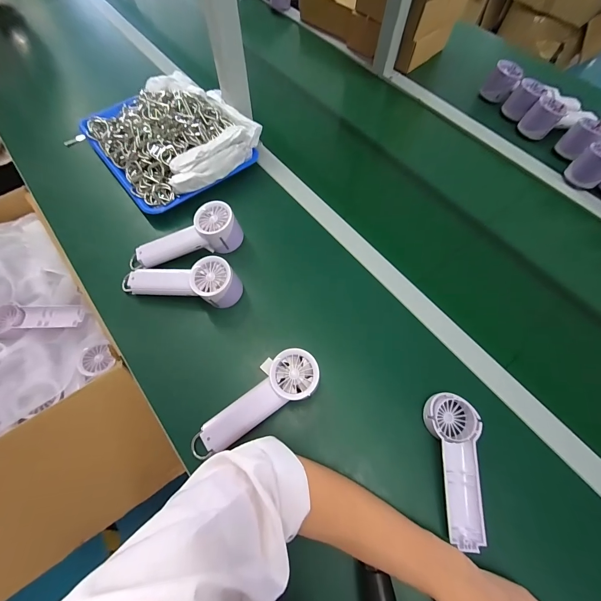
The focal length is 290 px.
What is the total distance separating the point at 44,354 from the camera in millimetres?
514

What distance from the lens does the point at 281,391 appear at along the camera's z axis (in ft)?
1.205

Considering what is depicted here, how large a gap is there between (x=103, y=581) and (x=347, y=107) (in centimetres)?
110.6

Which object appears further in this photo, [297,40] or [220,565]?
[297,40]

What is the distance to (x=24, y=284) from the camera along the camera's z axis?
0.564 meters

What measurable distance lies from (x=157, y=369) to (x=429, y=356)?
0.411m

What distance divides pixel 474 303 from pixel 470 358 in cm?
15.5

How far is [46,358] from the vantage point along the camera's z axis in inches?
20.21

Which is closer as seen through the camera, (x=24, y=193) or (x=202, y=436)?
(x=202, y=436)

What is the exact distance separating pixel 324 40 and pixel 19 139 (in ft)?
2.770

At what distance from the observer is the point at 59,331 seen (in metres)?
0.525

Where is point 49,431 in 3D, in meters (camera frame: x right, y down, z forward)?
(-0.348, 0.181, 0.403)

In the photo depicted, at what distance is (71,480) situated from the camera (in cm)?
41.3

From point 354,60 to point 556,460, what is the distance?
1.005 metres

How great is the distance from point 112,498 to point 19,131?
82.3 centimetres

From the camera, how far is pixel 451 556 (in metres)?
0.301

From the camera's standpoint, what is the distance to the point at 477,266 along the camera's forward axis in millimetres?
546

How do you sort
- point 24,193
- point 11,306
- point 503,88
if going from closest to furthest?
1. point 11,306
2. point 24,193
3. point 503,88

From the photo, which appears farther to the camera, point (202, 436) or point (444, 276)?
point (444, 276)

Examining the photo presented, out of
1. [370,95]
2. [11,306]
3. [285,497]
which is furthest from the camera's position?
[370,95]

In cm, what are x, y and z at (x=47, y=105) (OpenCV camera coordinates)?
(-66.3, -51.1, 76.2)

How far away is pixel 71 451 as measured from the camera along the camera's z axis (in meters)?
0.413

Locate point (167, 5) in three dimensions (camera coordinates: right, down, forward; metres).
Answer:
(-0.831, -1.845, 1.820)
